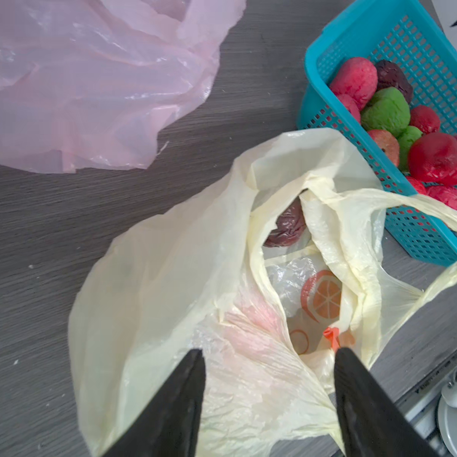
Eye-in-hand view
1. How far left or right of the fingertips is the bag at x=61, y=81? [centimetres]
Around 14.7 cm left.
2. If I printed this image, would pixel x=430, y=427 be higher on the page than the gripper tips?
No.
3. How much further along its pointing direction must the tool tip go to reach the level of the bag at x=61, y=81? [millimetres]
147 mm from the fingertips.
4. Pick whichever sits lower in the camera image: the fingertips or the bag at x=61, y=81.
In the camera image, the fingertips appear lower than the bag at x=61, y=81.
